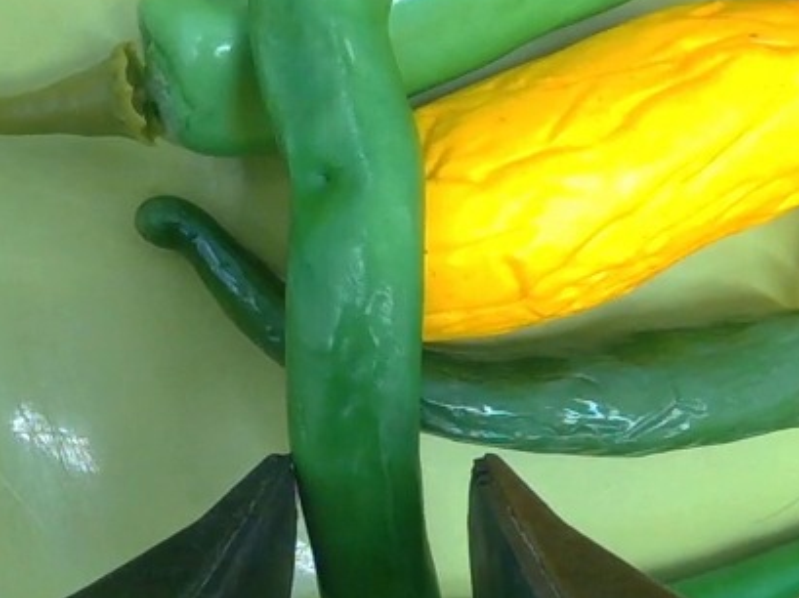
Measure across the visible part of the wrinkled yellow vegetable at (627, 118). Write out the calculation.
Actual span ≈ 4.5 cm
Endpoints: (594, 37), (683, 257)
Span in pixels = √((683 − 594)² + (257 − 37)²) = 237 px
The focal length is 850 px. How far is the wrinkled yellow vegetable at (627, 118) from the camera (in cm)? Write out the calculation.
Depth = focal length × actual span ÷ span in pixels = 850 × 4.5 ÷ 237 = 16.1 cm
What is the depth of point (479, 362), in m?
0.18
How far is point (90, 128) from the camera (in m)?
0.15
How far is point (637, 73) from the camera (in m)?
0.15
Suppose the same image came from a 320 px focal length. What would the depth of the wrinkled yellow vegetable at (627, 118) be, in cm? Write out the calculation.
Depth = focal length × actual span ÷ span in pixels = 320 × 4.5 ÷ 237 = 6.1 cm
